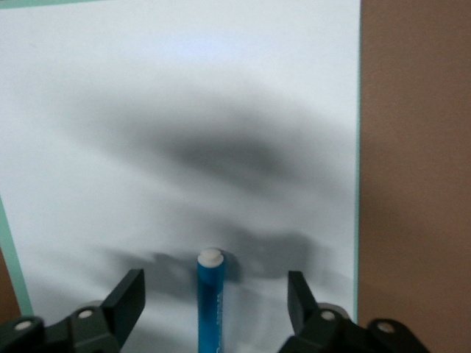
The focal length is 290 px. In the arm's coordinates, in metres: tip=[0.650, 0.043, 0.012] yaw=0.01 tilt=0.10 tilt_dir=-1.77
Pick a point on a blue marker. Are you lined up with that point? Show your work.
Blue marker: at (211, 301)
Going straight down, the gripper lands at: (218, 280)
Error right in the image: about -0.005 m
Error up in the image: about -0.014 m
Image right, in the arm's axes = (cos(yaw), sin(yaw)) = (cos(0.01), sin(0.01)) = (1.000, 0.010)
Image up, in the arm's axes = (-sin(yaw), cos(yaw)) = (-0.010, 1.000)
Move = error right * image right + error up * image up = -0.005 * (1.000, 0.010) + (-0.014) * (-0.010, 1.000) = (-0.005, -0.014) m
New position = tip + move = (0.650, 0.043) + (-0.005, -0.014) = (0.645, 0.029) m
Distance to move = sqrt((-0.005)^2 + (-0.014)^2) = 0.015 m
Lined up (within 0.02 m)? 0.015 < 0.02, so yes
